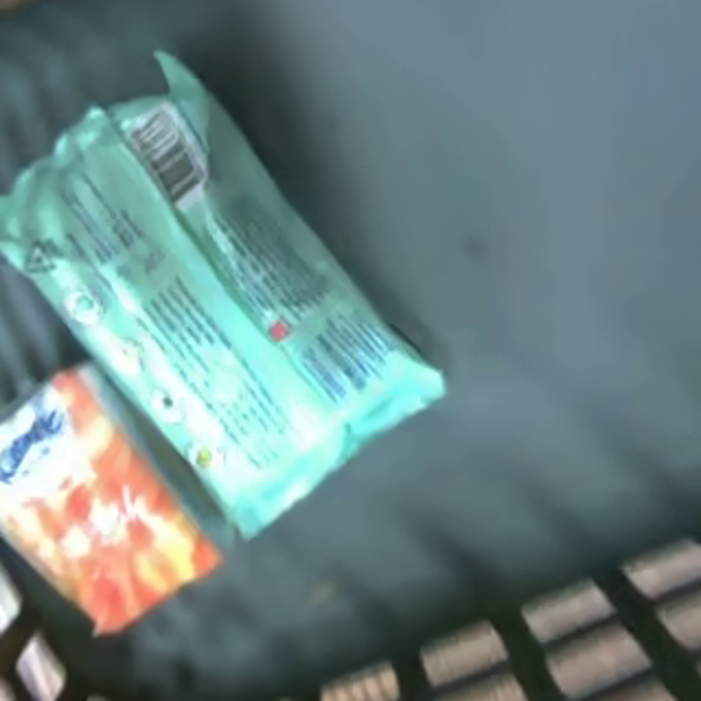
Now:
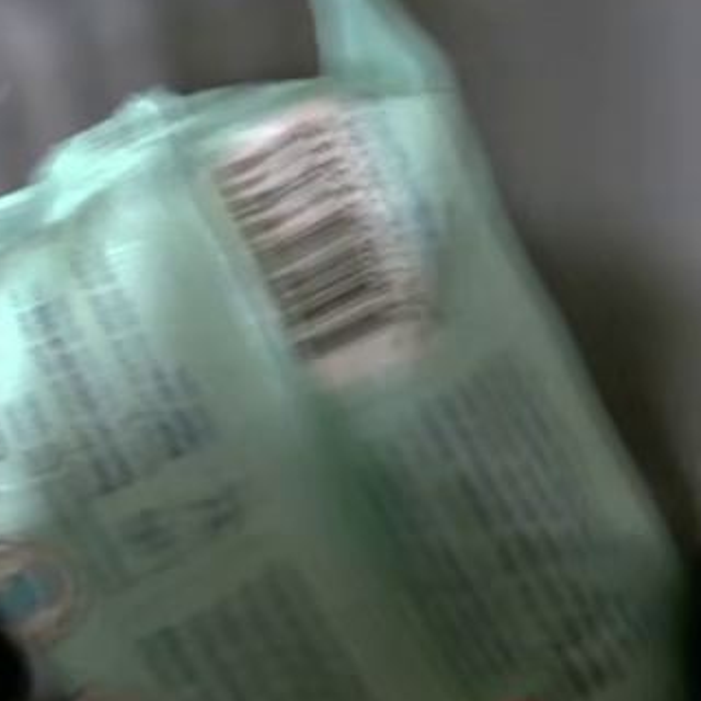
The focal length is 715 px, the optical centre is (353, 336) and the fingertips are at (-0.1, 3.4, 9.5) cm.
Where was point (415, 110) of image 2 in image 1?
[193, 103]
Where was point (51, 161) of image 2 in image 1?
[59, 141]
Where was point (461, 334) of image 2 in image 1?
[224, 183]
